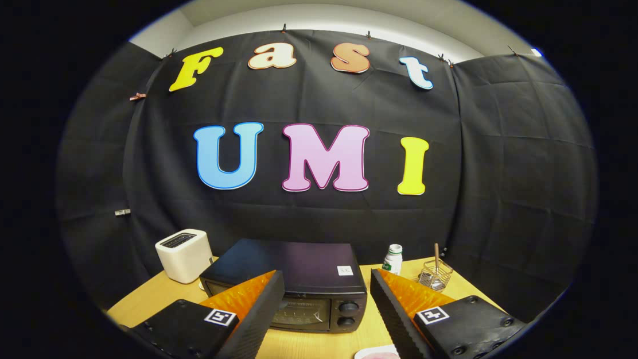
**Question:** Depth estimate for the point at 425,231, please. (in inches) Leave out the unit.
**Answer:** 32.7

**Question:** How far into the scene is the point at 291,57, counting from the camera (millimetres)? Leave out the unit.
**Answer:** 754

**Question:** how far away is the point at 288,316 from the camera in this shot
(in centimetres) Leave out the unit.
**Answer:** 26.8

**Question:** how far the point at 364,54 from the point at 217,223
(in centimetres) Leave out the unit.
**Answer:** 122.6

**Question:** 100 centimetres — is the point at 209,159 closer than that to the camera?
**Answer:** Yep.

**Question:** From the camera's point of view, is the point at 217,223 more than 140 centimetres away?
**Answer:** Nope.

